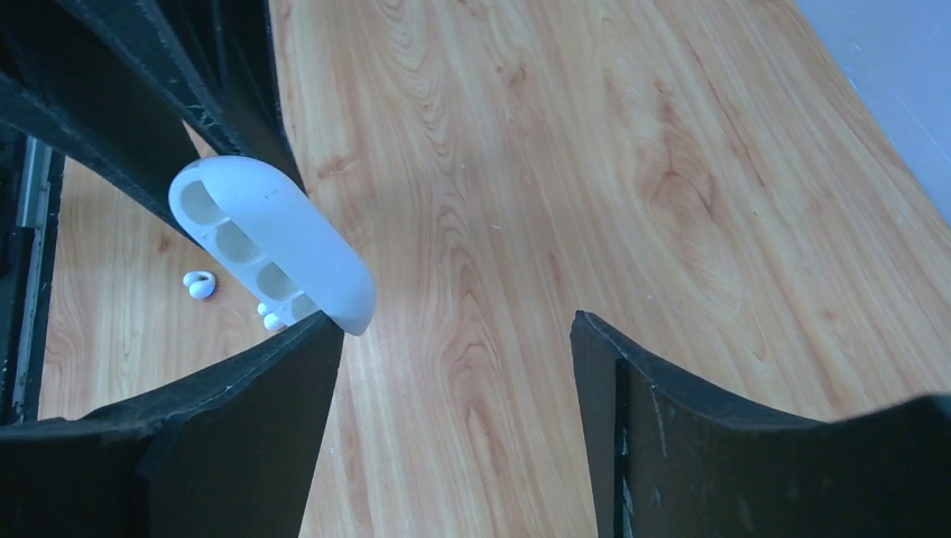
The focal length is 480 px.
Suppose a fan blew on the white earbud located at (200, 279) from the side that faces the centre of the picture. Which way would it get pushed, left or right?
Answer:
Left
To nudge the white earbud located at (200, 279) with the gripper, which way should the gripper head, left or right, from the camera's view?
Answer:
Left
